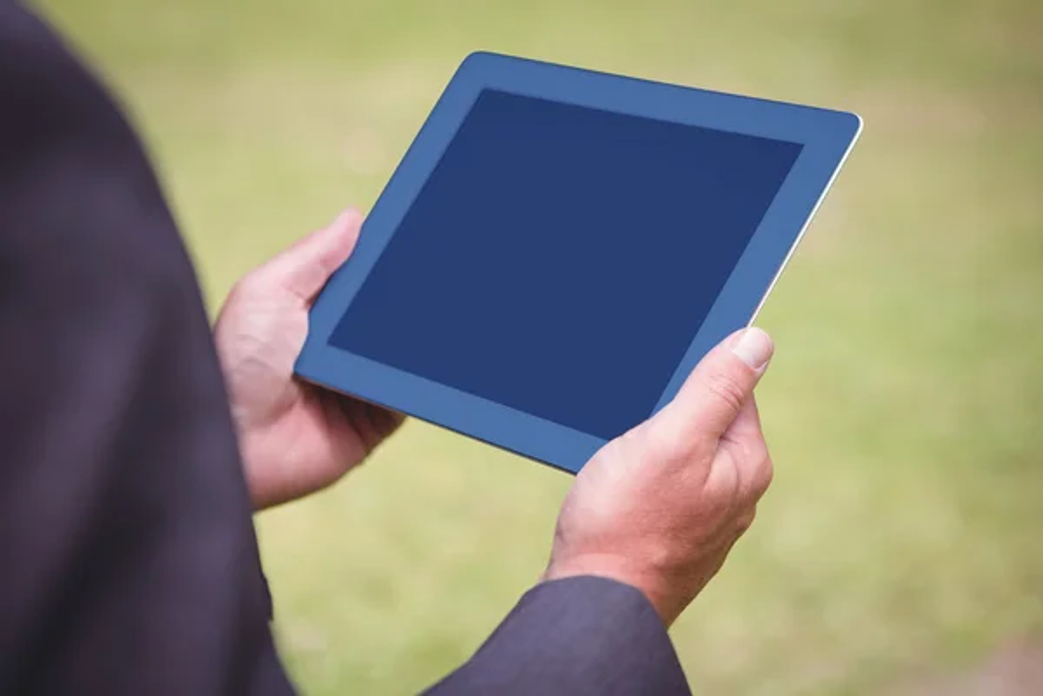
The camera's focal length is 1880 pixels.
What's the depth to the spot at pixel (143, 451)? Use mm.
582 millimeters
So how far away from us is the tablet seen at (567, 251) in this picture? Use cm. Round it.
85 centimeters
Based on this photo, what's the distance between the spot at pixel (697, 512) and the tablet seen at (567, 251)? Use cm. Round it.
14 centimeters
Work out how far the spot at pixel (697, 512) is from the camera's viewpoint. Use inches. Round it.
31 inches
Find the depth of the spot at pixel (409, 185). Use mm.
915 millimeters
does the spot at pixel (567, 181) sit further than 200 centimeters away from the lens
No
